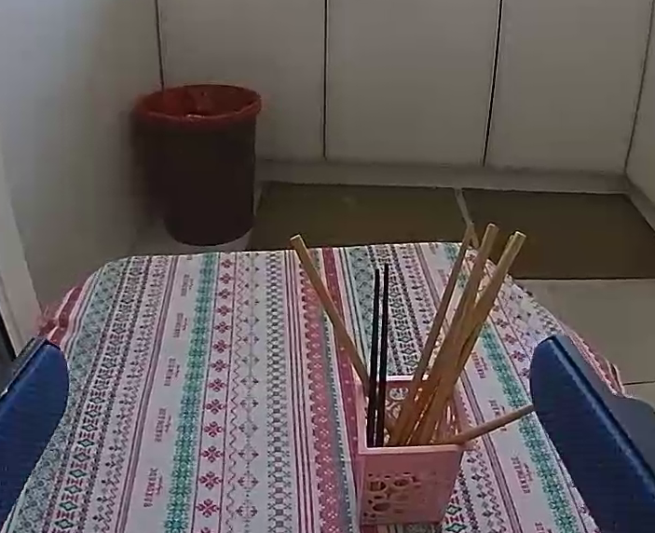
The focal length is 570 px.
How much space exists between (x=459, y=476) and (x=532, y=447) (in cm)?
7.8

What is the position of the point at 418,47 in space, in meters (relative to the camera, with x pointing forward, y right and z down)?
(1.241, 0.214, -0.498)

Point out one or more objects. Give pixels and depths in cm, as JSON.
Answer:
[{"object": "striped patterned cloth", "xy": [211, 509], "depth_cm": 43.6}, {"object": "red-lined bin", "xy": [198, 164], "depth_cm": 113.0}, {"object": "pink perforated holder", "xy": [411, 483], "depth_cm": 39.6}]

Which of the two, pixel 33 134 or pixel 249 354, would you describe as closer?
pixel 249 354

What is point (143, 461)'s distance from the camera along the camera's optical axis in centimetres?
46.8

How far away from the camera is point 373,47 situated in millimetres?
1247

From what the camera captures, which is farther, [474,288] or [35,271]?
[35,271]

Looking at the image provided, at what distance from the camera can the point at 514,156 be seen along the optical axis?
139.3cm

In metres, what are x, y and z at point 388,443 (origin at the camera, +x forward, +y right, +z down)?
(0.425, 0.046, 0.136)

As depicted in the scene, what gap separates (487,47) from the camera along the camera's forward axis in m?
1.229

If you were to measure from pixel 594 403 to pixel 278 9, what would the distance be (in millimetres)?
1275

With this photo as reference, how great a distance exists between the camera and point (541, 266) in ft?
3.907

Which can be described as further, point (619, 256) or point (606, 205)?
point (606, 205)

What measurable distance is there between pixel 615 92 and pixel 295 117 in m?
0.812

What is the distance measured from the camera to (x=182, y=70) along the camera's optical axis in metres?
1.294

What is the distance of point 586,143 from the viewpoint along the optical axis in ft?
4.446

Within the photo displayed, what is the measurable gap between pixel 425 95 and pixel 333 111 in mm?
225

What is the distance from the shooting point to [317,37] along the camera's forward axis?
123.9 centimetres
